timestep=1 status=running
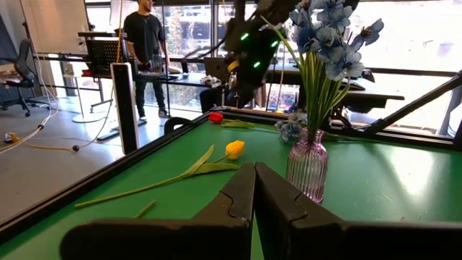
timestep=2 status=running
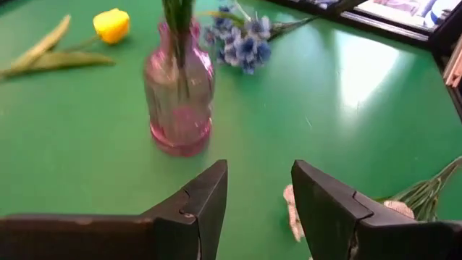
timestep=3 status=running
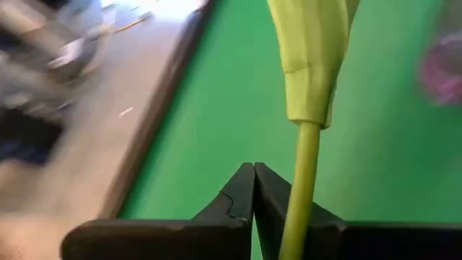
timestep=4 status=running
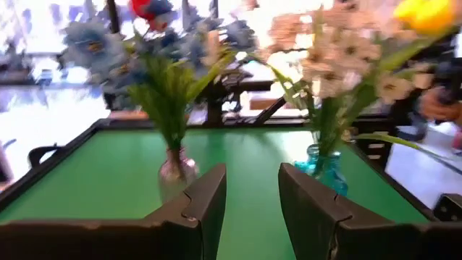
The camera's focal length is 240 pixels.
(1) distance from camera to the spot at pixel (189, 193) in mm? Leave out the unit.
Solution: 72
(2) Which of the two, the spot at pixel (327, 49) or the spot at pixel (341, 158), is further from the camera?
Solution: spot at pixel (341, 158)
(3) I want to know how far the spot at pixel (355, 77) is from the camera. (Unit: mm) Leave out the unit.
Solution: 248
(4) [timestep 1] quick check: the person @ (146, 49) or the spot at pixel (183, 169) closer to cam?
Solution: spot at pixel (183, 169)
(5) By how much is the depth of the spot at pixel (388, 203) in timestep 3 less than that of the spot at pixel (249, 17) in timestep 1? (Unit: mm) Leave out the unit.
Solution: 336
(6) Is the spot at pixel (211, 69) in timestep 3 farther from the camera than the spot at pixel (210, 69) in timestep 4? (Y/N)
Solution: Y
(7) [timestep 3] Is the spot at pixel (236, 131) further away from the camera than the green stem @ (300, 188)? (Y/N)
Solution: Y
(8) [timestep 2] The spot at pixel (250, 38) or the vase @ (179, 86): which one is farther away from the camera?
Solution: spot at pixel (250, 38)
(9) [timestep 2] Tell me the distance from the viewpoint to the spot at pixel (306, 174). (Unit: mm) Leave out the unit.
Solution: 85
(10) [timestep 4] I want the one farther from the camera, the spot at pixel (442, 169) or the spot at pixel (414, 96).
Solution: spot at pixel (442, 169)
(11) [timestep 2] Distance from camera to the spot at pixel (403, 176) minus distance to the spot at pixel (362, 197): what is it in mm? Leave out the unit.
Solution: 215
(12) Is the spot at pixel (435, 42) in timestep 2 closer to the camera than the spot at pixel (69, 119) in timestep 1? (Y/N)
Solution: Y
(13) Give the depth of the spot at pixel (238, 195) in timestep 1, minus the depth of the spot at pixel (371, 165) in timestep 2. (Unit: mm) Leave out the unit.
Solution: -216
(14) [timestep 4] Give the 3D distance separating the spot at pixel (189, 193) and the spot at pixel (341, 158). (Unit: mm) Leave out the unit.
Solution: 570
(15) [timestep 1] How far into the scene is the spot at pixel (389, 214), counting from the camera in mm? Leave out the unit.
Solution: 362
